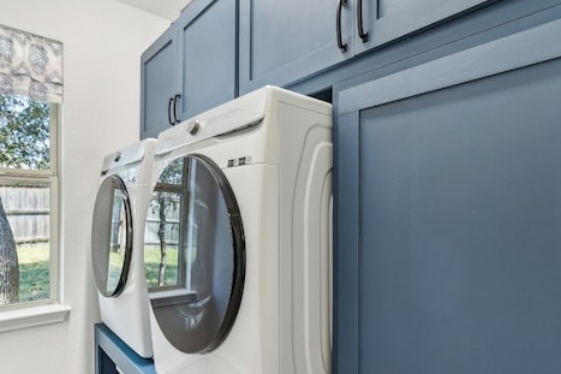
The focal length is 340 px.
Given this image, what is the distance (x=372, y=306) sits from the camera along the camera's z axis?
0.96m

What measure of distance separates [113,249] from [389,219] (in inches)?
56.6

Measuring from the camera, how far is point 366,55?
1.04 meters

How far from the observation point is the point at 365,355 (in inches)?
38.1

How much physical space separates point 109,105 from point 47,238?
98 centimetres

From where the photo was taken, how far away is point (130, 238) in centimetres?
161

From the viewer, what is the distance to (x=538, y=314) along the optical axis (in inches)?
27.3

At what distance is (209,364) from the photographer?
1.03 meters

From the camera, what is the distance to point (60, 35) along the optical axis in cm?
219

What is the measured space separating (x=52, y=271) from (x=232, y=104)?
75.2 inches

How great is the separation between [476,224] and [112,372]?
234cm

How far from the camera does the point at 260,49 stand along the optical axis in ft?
4.56

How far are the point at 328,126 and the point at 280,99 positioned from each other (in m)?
0.21

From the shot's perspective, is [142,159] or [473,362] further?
[142,159]

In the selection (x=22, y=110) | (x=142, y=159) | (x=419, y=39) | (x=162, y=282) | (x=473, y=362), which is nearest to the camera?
(x=473, y=362)

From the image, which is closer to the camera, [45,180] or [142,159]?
[142,159]

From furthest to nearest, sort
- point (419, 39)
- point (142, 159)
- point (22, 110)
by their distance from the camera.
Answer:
point (22, 110) → point (142, 159) → point (419, 39)

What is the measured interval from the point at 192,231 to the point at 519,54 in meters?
0.93

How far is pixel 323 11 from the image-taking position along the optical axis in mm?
1147

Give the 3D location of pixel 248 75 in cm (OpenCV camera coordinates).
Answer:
(-14, -45, 144)

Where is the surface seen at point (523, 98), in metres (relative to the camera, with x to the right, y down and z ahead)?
(0.49, -0.18, 0.74)

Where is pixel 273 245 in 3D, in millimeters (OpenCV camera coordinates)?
(-21, 161, 918)

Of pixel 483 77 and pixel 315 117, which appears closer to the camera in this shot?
pixel 483 77
